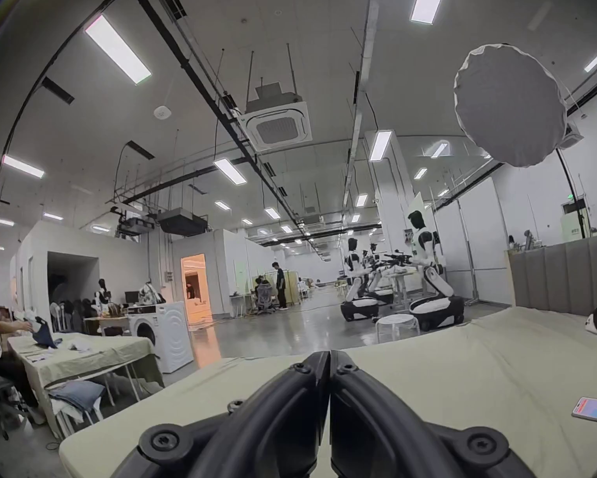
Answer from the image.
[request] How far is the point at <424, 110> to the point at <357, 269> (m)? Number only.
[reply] 5.38
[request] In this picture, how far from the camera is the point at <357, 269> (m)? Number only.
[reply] 4.00
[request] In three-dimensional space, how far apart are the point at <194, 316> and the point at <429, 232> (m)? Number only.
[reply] 7.90
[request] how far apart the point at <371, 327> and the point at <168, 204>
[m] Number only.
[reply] 7.91
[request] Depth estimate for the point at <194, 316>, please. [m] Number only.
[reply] 7.33
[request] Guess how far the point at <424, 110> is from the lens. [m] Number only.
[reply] 5.28
